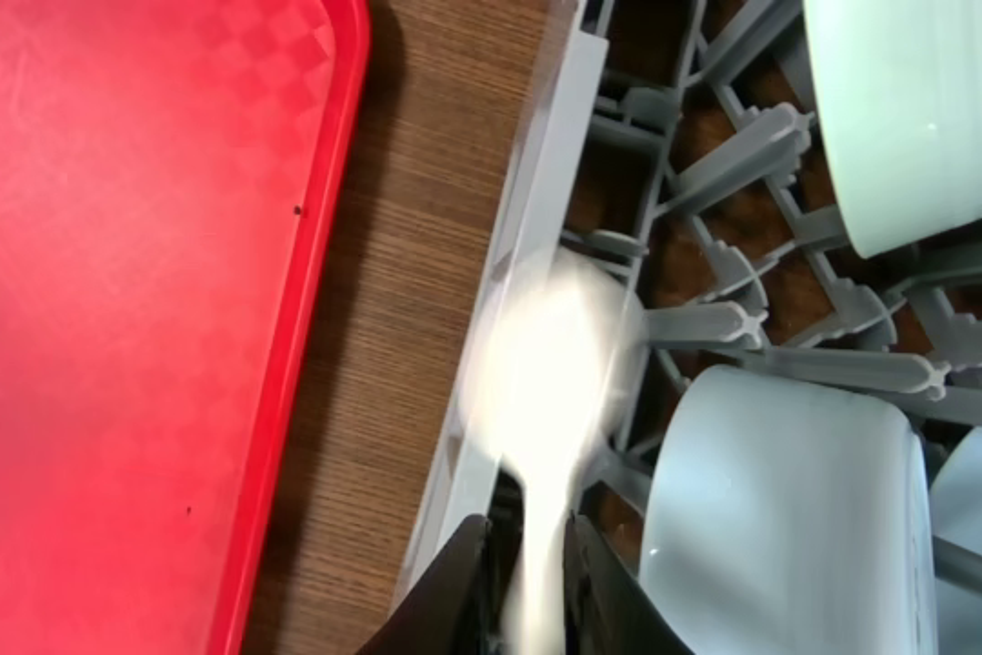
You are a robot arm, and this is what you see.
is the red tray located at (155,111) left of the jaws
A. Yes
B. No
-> A
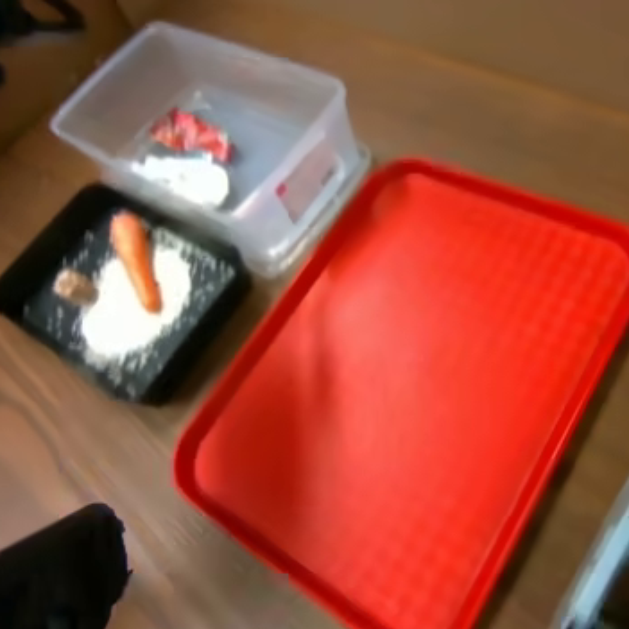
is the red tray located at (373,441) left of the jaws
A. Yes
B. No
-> A
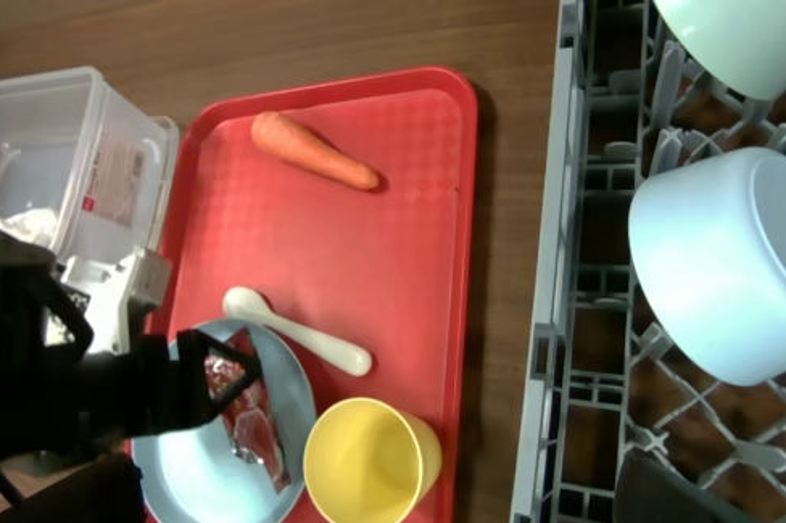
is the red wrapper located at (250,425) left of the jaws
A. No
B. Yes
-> B
